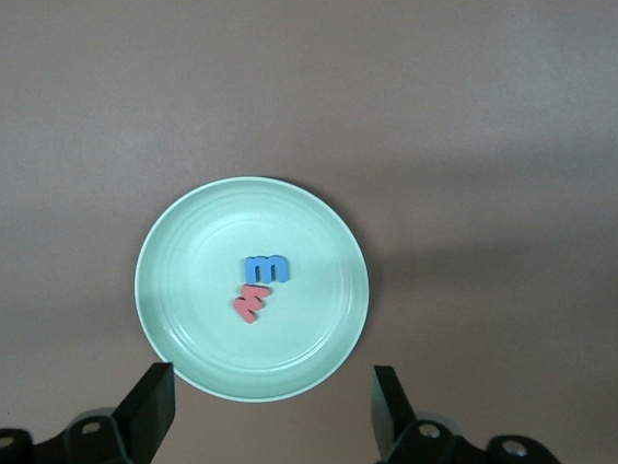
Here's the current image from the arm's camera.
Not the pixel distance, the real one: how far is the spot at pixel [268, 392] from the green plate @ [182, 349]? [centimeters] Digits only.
8.8

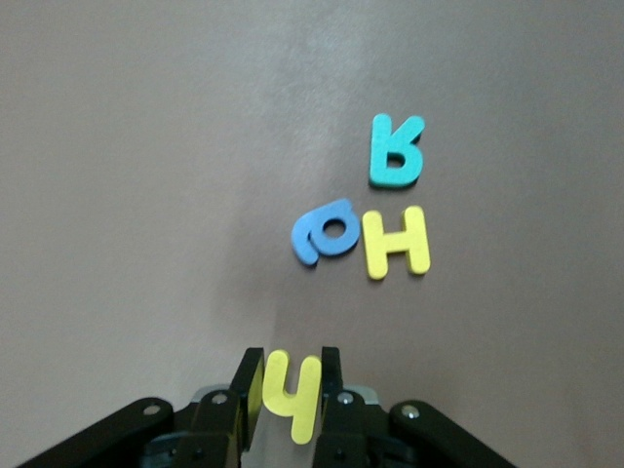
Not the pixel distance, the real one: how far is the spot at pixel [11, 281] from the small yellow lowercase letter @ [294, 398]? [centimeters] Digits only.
15.4

